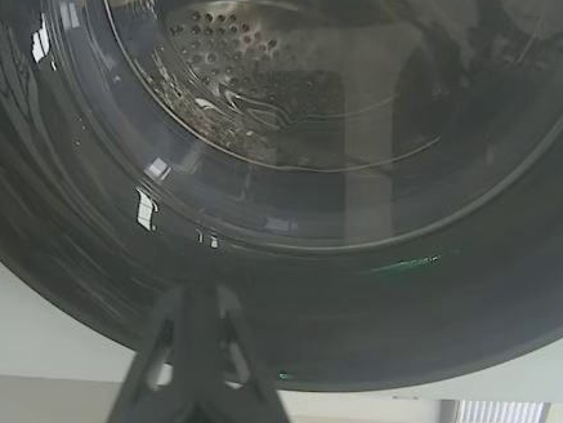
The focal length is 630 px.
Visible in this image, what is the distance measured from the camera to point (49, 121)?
13.50 inches

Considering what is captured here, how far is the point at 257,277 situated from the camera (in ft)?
1.279

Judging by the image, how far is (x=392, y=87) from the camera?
1.140ft

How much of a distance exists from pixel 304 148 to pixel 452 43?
9.8cm

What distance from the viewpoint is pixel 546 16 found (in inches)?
12.40

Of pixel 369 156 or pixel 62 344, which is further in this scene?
pixel 62 344

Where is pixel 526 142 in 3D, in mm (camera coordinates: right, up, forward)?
(128, 37, 349)

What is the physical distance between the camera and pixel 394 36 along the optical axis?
0.336 meters

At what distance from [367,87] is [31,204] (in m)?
0.201

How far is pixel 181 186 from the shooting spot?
0.378m

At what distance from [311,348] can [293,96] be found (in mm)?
157

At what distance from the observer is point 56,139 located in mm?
348

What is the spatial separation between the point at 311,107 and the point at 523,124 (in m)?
0.111

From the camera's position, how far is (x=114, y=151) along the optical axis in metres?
0.363

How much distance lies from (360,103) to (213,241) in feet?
0.393

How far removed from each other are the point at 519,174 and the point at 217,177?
0.169 metres

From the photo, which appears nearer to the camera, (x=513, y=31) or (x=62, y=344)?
(x=513, y=31)

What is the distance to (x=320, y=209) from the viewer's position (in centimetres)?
38.1

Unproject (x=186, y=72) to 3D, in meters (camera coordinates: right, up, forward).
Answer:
(-0.054, 0.078, 0.350)

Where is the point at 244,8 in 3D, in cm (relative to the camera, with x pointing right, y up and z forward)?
(-2.0, 10.7, 33.0)

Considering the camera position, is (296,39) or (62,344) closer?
(296,39)
